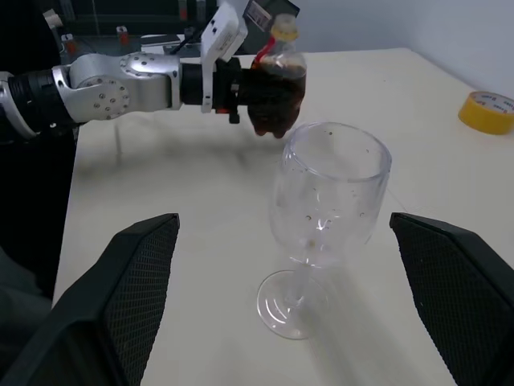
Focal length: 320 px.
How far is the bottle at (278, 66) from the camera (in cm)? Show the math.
Actual size ~ 14.1 cm
Endpoints: (273, 133), (283, 14)
Size in the image = sqrt((283 - 273)**2 + (133 - 14)**2) = 119 px
Depth = focal length * actual size / size in the image = 320 * 14.1 / 119 = 37.9 cm
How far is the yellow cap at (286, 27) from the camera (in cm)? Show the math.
Actual size ~ 2.8 cm
Endpoints: (272, 27), (296, 27)
Size in the image = 296 - 272 = 24 px
Depth = focal length * actual size / size in the image = 320 * 2.8 / 24 = 37.3 cm
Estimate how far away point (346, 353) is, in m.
0.260
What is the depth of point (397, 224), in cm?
10.0
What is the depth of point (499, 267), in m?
0.066
